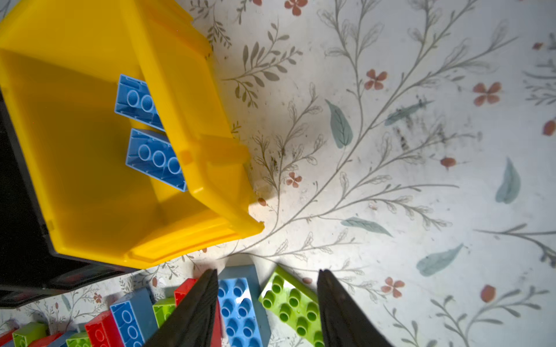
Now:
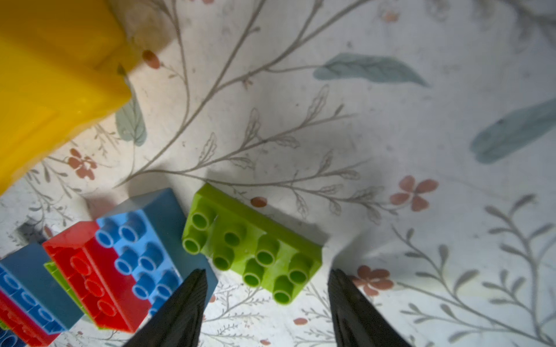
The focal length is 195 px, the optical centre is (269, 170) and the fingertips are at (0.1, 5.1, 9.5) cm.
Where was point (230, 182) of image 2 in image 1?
[291, 266]
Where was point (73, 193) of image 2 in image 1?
[187, 258]
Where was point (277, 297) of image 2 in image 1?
[317, 345]
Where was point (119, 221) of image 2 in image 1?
[229, 283]
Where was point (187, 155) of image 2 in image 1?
[269, 248]
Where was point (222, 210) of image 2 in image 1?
[286, 283]
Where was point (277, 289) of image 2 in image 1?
[316, 340]
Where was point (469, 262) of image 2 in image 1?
[430, 334]
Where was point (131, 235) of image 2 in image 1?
[239, 293]
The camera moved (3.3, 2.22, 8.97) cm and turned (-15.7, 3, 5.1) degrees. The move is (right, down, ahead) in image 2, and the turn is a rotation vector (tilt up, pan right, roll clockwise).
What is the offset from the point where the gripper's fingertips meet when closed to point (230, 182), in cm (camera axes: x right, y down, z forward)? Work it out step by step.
Same point in image 1: (291, 266)
Lens distortion: small
Without the rotation = (291, 266) rotated by (15.7, -3, -5.1) degrees = (285, 204)
Parallax in x = 285 - 230 = 55 px
Pixels from centre = 285 - 269 = 16 px
Depth = (focal length · move right - pixels from centre · move ahead) / parallax = (195 · 3.3 - 16 · 8.97) / 55 = (643.5 - 143.52) / 55 = 499.98 / 55 = 9.1 cm
Right of the camera = (x - centre x) · depth / focal length = (230 - 269) · 9.1 / 195 = -1.8 cm
Down from the camera = (y - centre y) · depth / focal length = (182 - 170) · 9.1 / 195 = 0.6 cm
From the fingertips = (right, down, depth) - fingertips = (-1.8, 0.6, 9.1) - (0.1, 5.1, 9.5) = (-1.9, -4.5, -0.4) cm
Would the fingertips close on that exact spot? no
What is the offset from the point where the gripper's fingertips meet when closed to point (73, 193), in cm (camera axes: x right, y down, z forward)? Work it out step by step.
Same point in image 1: (187, 258)
Lens distortion: small
Without the rotation = (187, 258) rotated by (15.7, -3, -5.1) degrees = (188, 207)
Parallax in x = 188 - 73 = 115 px
Pixels from centre = 188 - 269 = -81 px
Depth = (focal length · move right - pixels from centre · move ahead) / parallax = (195 · 3.3 - (-81) · 8.97) / 115 = (643.5 - (-726.57)) / 115 = 1370.07 / 115 = 11.9 cm
Right of the camera = (x - centre x) · depth / focal length = (73 - 269) · 11.9 / 195 = -12.0 cm
Down from the camera = (y - centre y) · depth / focal length = (193 - 170) · 11.9 / 195 = 1.4 cm
From the fingertips = (right, down, depth) - fingertips = (-12.0, 1.4, 11.9) - (0.1, 5.1, 9.5) = (-12.1, -3.7, 2.4) cm
Would the fingertips close on that exact spot? no
